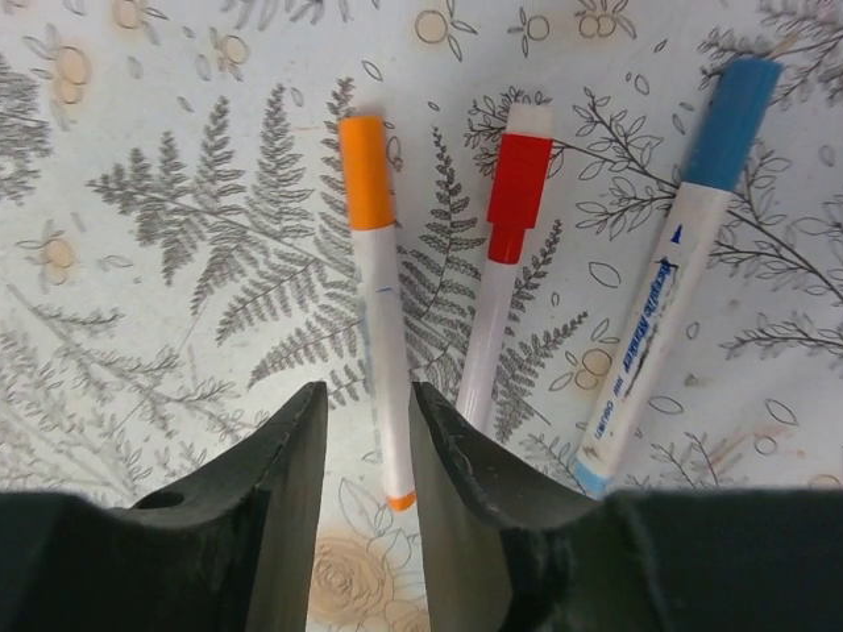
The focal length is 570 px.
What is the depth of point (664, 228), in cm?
15.3
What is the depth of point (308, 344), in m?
0.185
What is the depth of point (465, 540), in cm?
6.6
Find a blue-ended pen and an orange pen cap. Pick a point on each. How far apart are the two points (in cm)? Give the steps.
Blue-ended pen: at (743, 95), depth: about 13.6 cm
Orange pen cap: at (362, 128), depth: about 15.3 cm
Difference in the image plane: about 9.2 cm
Depth difference = 15.3 - 13.6 = 1.7 cm
Total distance = sqrt(difference in the image plane^2 + depth difference^2) = sqrt(9.2^2 + 1.7^2) = 9.4 cm
